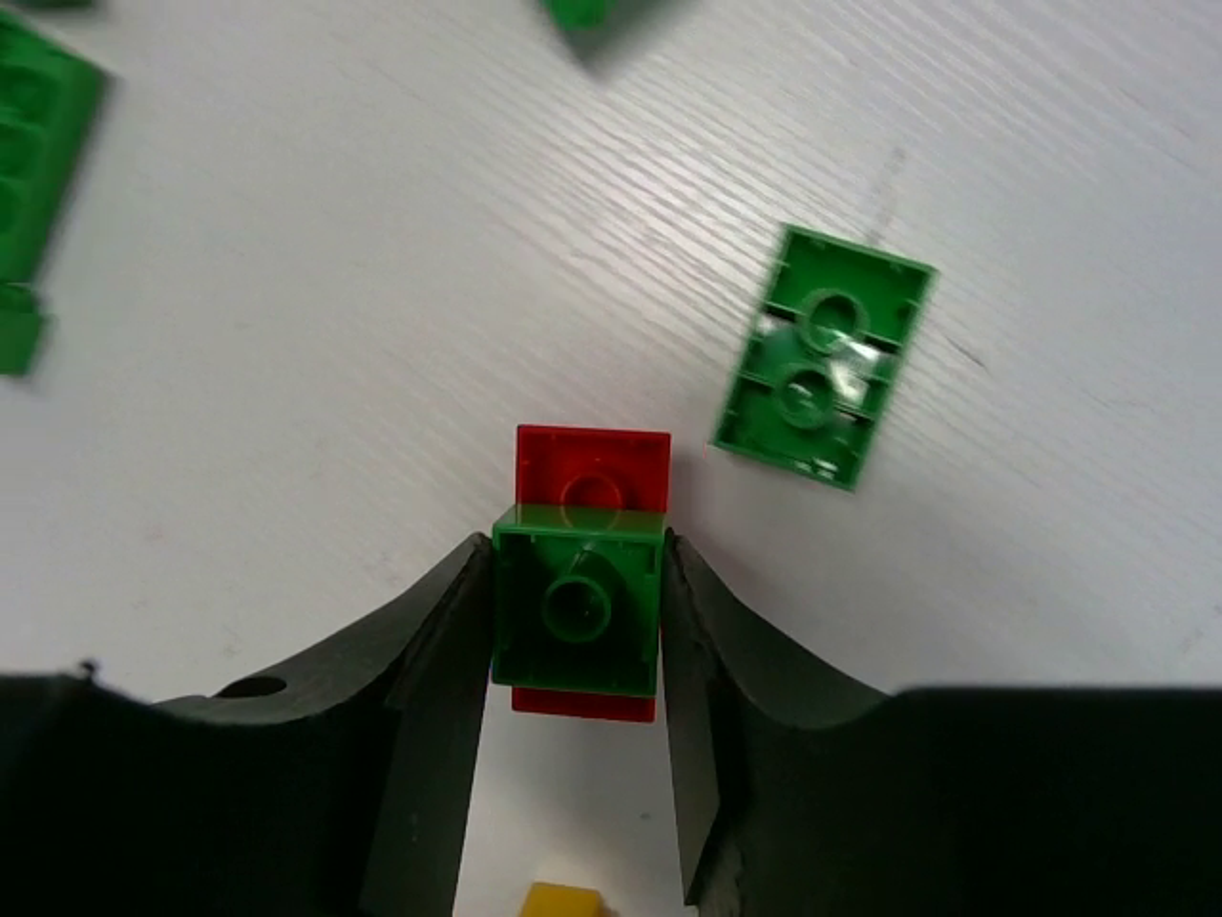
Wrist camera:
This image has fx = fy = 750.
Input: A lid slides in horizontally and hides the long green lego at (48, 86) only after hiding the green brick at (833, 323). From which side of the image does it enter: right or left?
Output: right
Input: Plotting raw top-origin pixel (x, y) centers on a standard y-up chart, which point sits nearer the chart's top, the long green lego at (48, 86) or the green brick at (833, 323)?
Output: the green brick
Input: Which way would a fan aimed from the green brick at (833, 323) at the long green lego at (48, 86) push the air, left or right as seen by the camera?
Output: left
